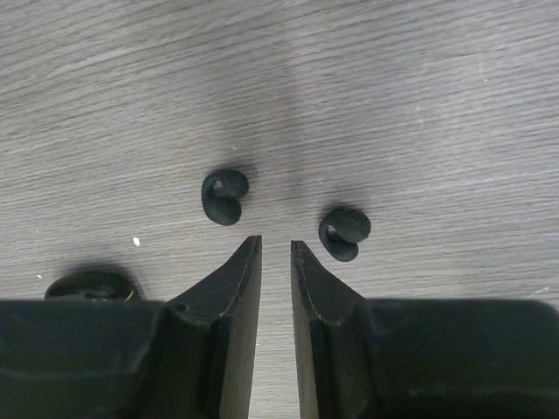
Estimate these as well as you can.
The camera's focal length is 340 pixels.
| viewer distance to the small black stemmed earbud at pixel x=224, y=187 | 15.5 centimeters |
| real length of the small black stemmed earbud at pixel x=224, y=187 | 2.5 centimeters |
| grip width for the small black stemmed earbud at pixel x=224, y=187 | 1.7 centimeters |
